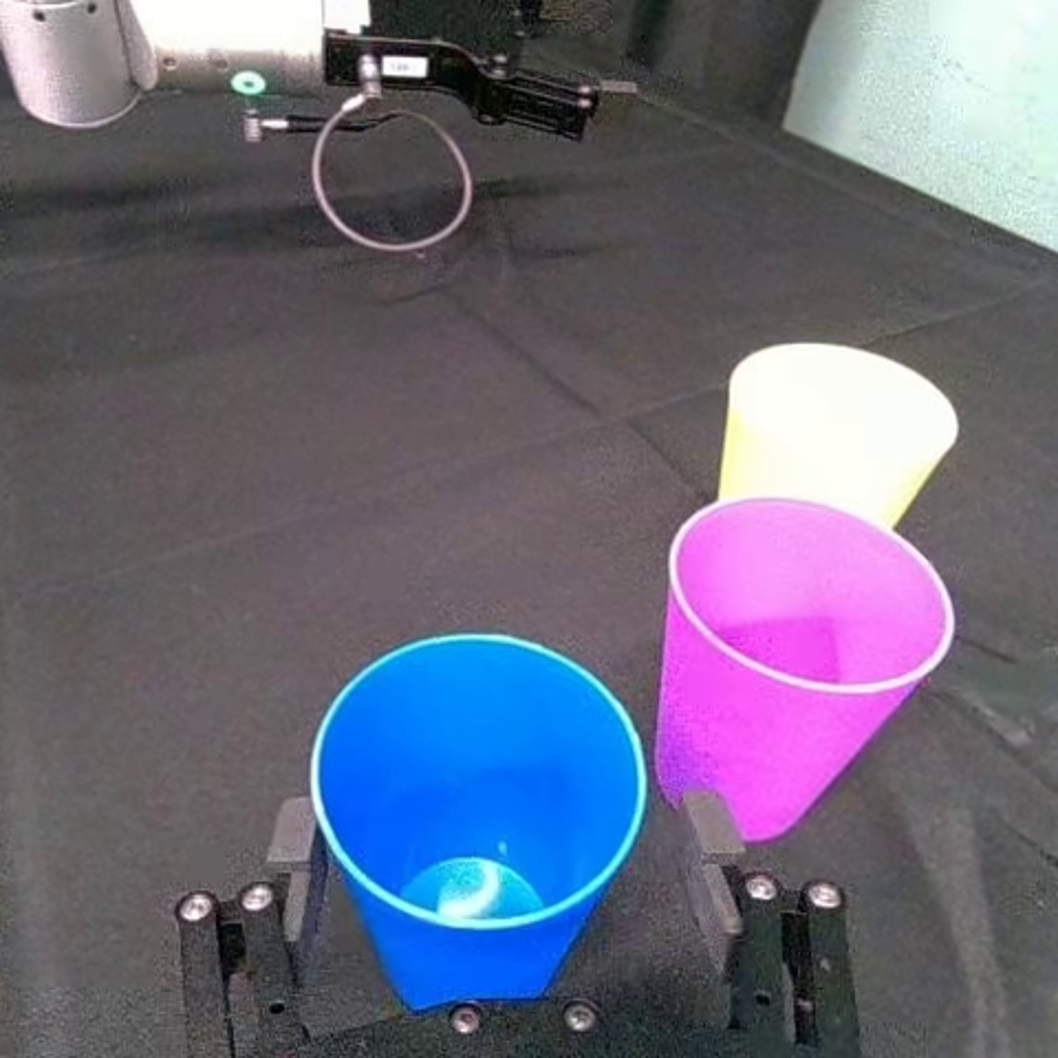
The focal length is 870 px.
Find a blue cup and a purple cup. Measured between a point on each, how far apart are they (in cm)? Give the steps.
Blue cup: at (477, 772), depth ~ 21.4 cm
Purple cup: at (812, 618), depth ~ 24.0 cm
Gap in the image plane ~ 10.0 cm
Depth gap = 24.0 - 21.4 = 2.6 cm
Distance = sqrt(gap in the image plane**2 + depth gap**2) = sqrt(10.0**2 + 2.6**2) = 10.3 cm
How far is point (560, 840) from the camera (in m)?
0.21
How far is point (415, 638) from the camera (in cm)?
29.6
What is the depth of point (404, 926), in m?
0.15
